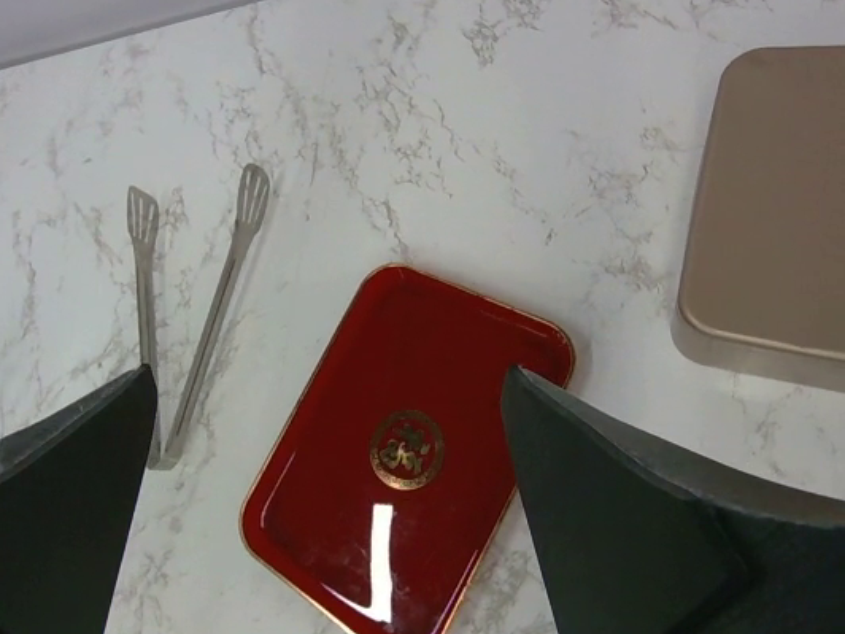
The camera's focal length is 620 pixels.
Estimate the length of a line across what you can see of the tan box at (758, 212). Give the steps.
Real size ≈ 19.0 cm
Endpoints: (758, 50), (758, 374)
Size in pixels = 374 − 50 = 324 px
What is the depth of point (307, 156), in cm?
57.0
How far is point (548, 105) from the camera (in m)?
0.48
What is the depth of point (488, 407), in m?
0.43
